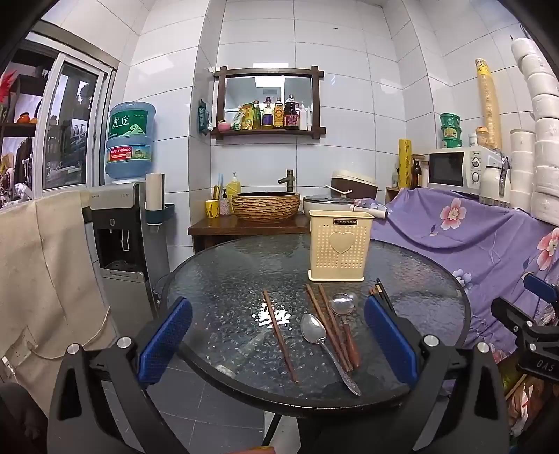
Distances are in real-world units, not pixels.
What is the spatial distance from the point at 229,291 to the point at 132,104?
39.13 inches

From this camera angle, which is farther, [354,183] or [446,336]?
[354,183]

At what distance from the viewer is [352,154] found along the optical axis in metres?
1.423

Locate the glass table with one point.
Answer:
(217, 279)

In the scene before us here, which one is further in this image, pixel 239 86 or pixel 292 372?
pixel 239 86

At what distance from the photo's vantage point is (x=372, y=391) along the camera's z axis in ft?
0.632

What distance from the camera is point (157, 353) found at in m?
0.071

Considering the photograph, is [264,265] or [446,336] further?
[264,265]

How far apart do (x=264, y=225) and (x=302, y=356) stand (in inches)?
32.96

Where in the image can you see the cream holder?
[340, 244]

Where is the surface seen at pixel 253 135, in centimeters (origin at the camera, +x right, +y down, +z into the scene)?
(-17.3, -69.6, 137.3)

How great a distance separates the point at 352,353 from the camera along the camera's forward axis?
25.5cm

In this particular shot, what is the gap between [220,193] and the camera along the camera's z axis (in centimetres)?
139.7

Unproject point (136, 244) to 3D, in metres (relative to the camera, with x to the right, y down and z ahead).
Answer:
(-0.660, 0.044, 0.834)

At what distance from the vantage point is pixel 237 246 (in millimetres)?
753

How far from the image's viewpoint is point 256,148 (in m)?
1.398

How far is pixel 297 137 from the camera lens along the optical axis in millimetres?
1385

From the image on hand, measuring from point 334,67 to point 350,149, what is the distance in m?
0.700

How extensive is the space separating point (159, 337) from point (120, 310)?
1.233 metres
